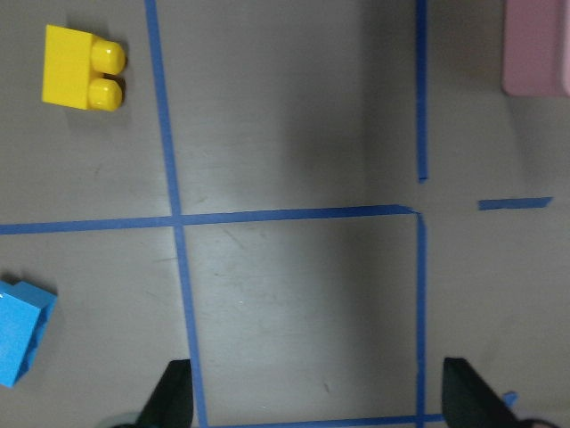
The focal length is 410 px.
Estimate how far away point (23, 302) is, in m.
0.395
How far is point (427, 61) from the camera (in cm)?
37.9
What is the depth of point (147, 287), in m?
0.425
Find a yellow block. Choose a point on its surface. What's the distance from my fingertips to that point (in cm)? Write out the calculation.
Where the fingertips would meet: at (319, 363), depth ~ 16.0 cm
Yellow block: at (77, 61), depth ~ 35.0 cm
Forward = object depth - fingertip depth = 35.0 - 16.0 = 19.0 cm
Right of the fingertips ~ -19.2 cm
Down from the fingertips ~ -18.7 cm
Distance = sqrt(forward**2 + right**2 + down**2) = sqrt(19.0**2 + (-19.2)**2 + (-18.7)**2) = 32.9 cm
